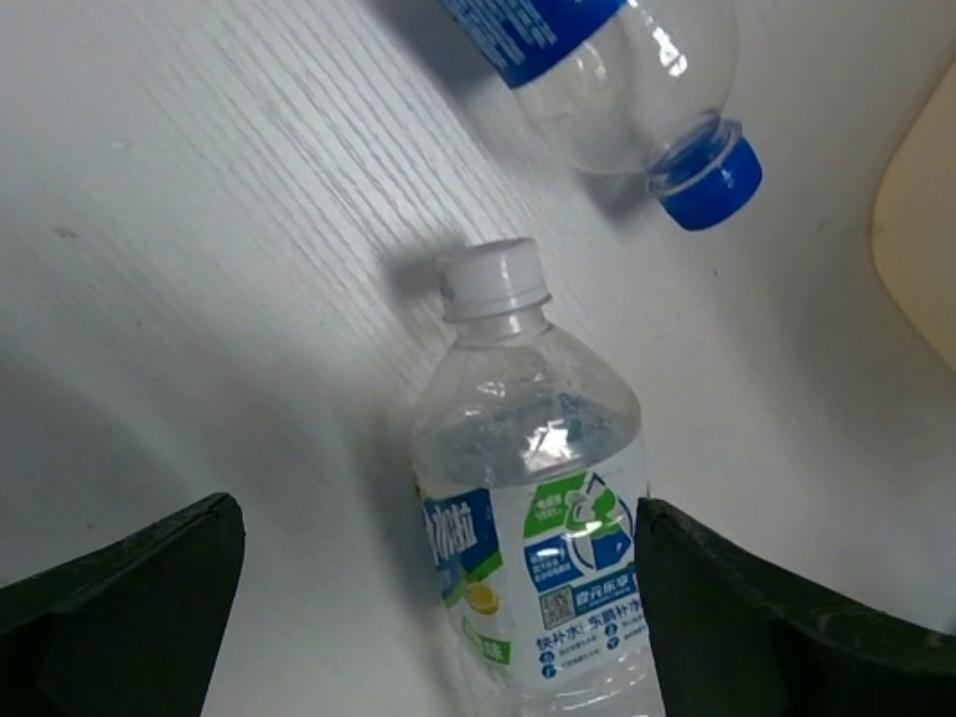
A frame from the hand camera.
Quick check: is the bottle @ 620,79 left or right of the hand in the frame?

right

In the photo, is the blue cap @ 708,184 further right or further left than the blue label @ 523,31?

right

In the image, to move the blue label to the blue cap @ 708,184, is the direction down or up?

down

